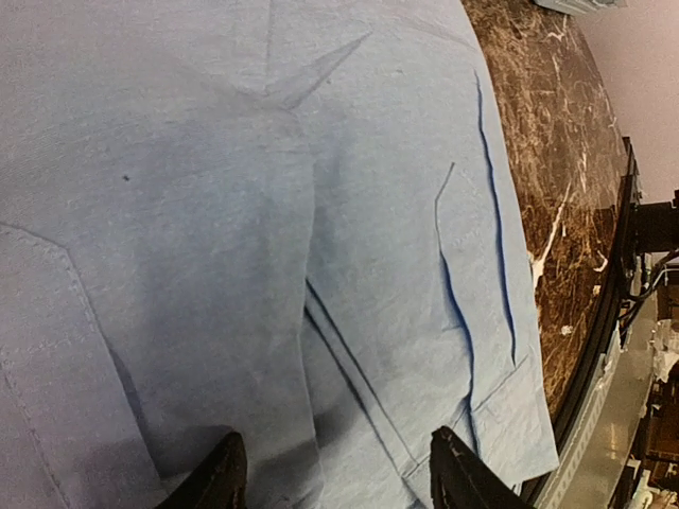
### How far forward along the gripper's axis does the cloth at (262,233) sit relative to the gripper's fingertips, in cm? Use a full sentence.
In the pointing direction, the distance still to close between the jaws and the cloth at (262,233) is 3.4 centimetres.

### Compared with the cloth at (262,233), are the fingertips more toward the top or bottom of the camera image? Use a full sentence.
The fingertips are closer to the bottom edge than the cloth at (262,233).

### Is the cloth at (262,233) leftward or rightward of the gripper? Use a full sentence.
Relative to the end effector, the cloth at (262,233) falls on the left.

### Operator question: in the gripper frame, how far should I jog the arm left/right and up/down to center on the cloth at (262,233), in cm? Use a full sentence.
It's 2.2 centimetres to the left and 5.1 centimetres up in the gripper's frame.

